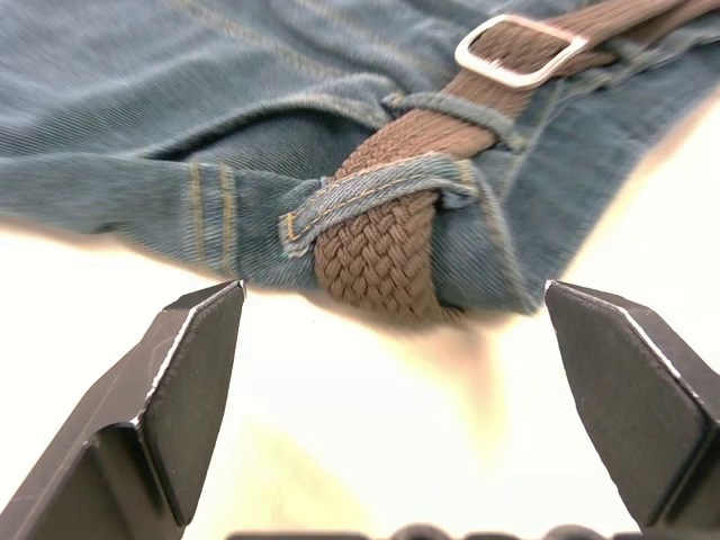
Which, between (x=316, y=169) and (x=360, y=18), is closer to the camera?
(x=316, y=169)

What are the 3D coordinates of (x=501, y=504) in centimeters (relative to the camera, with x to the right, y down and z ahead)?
(3.4, 5.7, 10.6)

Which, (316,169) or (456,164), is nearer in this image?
(456,164)

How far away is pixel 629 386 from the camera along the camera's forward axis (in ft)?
0.24

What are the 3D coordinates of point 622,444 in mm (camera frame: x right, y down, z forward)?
(45, 29, 74)

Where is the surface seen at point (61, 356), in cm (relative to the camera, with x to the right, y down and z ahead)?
(-7.6, 2.2, 11.2)

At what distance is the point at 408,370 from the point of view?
12.3 cm

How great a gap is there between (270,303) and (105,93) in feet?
0.31

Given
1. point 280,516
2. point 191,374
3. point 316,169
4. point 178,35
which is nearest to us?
point 191,374

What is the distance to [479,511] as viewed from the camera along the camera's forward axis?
10.5 cm

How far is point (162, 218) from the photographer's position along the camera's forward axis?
12.9cm

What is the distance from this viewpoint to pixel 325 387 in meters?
0.12

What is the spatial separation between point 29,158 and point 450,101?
12.9cm

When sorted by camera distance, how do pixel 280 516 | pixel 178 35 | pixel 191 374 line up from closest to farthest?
pixel 191 374 → pixel 280 516 → pixel 178 35

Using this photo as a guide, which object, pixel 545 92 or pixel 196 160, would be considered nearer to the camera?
pixel 196 160

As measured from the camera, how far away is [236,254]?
5.05 inches

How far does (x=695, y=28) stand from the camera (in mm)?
183

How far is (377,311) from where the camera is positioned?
12.8 centimetres

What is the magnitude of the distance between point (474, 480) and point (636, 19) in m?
0.18

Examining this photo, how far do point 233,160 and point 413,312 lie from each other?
0.07 m

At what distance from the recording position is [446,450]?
0.11m

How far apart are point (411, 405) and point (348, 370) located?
19 mm

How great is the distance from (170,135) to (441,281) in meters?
0.10
